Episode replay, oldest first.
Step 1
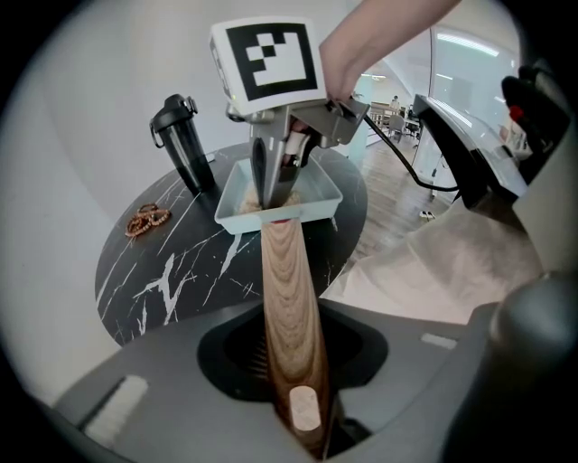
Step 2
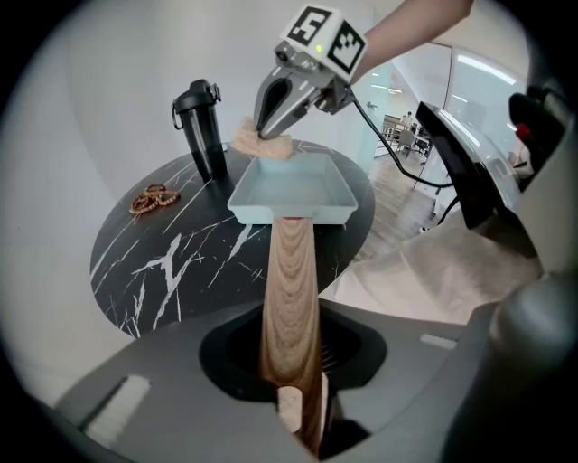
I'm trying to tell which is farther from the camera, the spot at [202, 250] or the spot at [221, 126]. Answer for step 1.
Looks like the spot at [221, 126].
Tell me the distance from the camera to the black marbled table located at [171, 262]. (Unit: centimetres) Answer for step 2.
I'd say 14.1 cm.
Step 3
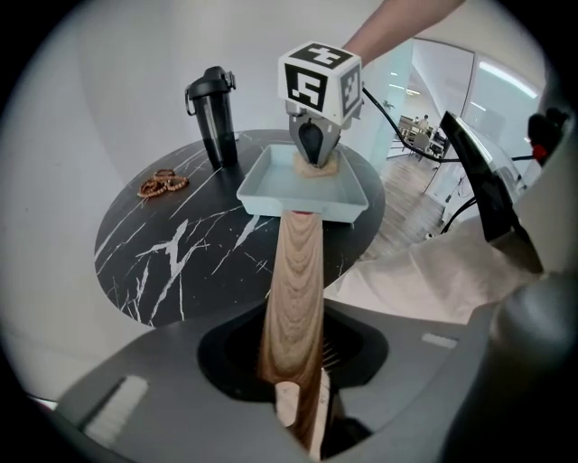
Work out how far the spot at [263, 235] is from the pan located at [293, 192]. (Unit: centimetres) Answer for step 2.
The distance is about 10.7 cm.
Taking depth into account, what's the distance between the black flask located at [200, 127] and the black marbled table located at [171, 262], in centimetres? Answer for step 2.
It's about 26.1 cm.
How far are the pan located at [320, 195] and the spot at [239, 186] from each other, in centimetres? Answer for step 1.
About 15.3 cm.
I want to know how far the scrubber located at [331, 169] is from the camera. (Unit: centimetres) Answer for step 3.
Around 25.5 cm.
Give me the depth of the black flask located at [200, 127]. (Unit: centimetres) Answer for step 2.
Looks like 20.7 cm.
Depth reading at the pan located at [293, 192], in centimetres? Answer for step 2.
23.5 cm, roughly.
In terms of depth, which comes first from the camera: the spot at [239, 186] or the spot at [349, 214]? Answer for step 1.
The spot at [349, 214], by the look of it.
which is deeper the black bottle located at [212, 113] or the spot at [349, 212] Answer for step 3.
Probably the black bottle located at [212, 113].
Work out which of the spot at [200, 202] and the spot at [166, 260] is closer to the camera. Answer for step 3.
Looks like the spot at [166, 260].
